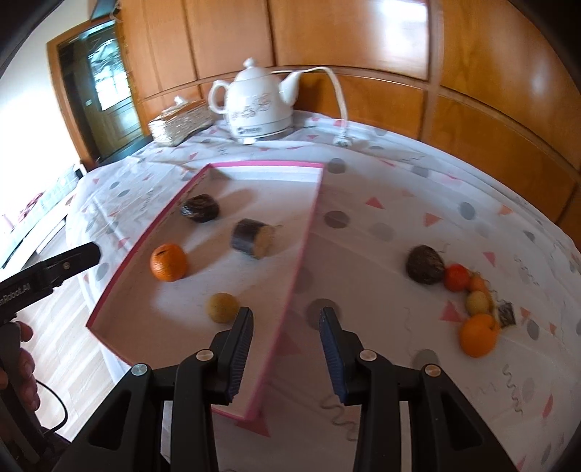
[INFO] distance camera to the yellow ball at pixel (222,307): 0.17 m
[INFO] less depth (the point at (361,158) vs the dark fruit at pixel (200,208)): The dark fruit at pixel (200,208)
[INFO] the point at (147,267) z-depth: 0.23 m
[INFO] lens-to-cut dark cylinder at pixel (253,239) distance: 0.20 m
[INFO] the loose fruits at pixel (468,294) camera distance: 0.17 m
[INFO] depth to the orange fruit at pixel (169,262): 0.19 m
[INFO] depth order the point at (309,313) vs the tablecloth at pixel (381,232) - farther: The tablecloth at pixel (381,232)
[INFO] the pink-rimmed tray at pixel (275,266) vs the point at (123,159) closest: The pink-rimmed tray at pixel (275,266)
